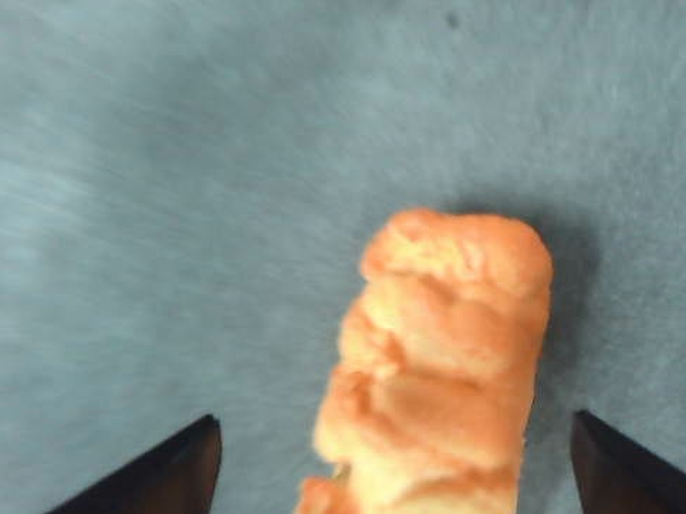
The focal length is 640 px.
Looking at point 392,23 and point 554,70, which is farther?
point 392,23

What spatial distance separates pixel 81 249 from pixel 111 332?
0.128ft

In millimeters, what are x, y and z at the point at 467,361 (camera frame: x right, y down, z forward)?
(32, 27, 160)

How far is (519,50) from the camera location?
8.63 inches

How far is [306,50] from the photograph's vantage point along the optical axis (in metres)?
0.251

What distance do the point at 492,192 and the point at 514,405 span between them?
7.9 centimetres

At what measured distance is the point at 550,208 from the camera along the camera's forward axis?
7.94 inches

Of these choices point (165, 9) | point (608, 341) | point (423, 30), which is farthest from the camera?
point (165, 9)

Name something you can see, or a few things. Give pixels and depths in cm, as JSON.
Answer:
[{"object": "bread", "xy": [426, 403], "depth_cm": 15.5}]

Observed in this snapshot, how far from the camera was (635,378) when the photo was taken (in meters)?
0.180

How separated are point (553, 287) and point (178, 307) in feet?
0.443

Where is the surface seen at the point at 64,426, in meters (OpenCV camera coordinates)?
(-0.103, 0.063, 0.246)

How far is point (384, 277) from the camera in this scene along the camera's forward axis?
0.181m

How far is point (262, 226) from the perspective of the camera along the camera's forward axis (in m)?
0.239

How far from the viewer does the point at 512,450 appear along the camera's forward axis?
0.152 metres

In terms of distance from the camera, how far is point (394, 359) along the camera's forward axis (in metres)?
0.165

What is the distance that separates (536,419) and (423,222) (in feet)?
0.224

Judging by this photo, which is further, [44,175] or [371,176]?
[44,175]
